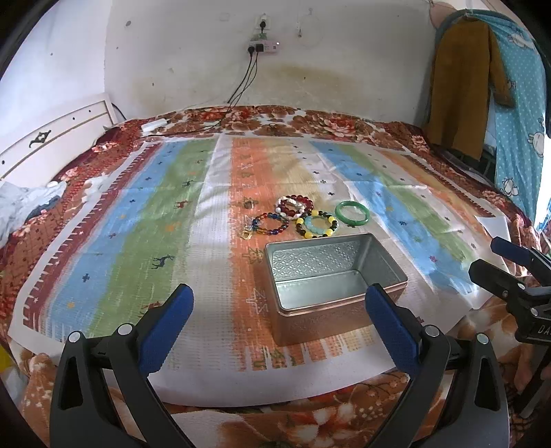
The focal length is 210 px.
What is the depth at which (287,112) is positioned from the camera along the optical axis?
1034 mm

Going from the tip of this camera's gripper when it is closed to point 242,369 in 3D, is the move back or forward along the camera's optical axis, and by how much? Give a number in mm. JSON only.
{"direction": "forward", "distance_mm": 45}

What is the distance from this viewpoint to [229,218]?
0.38 metres

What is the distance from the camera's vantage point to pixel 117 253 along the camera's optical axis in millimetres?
273

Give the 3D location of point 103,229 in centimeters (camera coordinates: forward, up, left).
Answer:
(31.3, -0.3, 34.8)

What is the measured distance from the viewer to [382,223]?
0.41 metres

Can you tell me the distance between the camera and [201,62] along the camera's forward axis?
0.84m

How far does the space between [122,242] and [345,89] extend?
1.31 m

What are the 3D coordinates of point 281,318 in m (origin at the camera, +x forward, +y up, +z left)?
(0.169, -0.077, -0.002)

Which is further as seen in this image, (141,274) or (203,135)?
(203,135)

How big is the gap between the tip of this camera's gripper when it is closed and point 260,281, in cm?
15.2

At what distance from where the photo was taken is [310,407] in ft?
0.49

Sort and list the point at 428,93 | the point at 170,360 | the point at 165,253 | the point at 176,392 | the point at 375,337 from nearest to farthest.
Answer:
the point at 176,392
the point at 170,360
the point at 375,337
the point at 165,253
the point at 428,93

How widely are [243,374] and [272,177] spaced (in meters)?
0.46

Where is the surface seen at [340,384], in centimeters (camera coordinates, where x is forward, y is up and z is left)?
(16.8, -16.2, -6.3)

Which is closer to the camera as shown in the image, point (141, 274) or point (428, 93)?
point (141, 274)

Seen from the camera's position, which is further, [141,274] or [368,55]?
[368,55]

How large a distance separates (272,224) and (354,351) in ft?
0.82

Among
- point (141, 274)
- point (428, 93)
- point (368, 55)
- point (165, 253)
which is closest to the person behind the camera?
point (141, 274)

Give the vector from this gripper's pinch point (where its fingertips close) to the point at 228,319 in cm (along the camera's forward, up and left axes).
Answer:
(9.0, -7.0, 5.8)

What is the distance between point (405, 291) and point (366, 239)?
104 mm

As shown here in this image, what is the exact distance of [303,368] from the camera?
0.600 ft

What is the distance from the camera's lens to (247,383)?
16.5 cm

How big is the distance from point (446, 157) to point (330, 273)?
121.3cm

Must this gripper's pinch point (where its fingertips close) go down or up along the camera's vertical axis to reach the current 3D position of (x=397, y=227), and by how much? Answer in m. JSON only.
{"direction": "up", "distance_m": 0.036}

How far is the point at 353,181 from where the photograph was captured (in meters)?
0.54

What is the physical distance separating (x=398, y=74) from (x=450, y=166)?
2.268 ft
